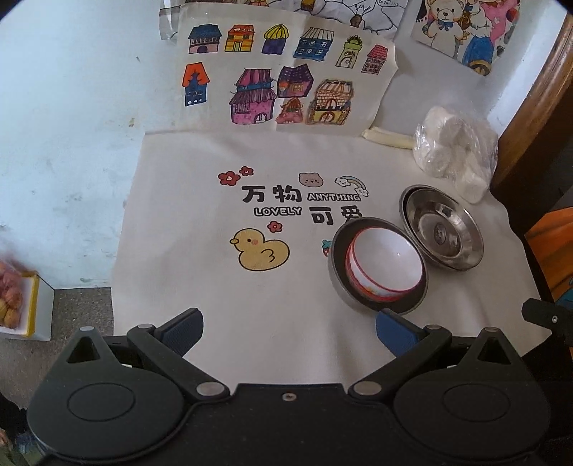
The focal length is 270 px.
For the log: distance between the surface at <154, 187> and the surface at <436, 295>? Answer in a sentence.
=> The straight-line distance between the surface at <154, 187> and the surface at <436, 295> is 43.5 cm.
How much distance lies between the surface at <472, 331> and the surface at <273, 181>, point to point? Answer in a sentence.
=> As the crow flies, the surface at <472, 331> to the surface at <273, 181> is 37.7 cm.
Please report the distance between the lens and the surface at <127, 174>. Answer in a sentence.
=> In this image, the depth of the surface at <127, 174> is roughly 46.5 cm.
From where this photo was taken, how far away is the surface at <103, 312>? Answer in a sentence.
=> The distance from the camera to the surface at <103, 312> is 80.8 cm.
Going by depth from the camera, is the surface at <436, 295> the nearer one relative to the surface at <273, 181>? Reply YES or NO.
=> YES
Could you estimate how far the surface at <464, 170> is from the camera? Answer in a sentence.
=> As far as I can tell, the surface at <464, 170> is 44.4 cm from the camera.
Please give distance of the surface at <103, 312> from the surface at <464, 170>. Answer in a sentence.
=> The distance from the surface at <103, 312> to the surface at <464, 170> is 118.5 cm.
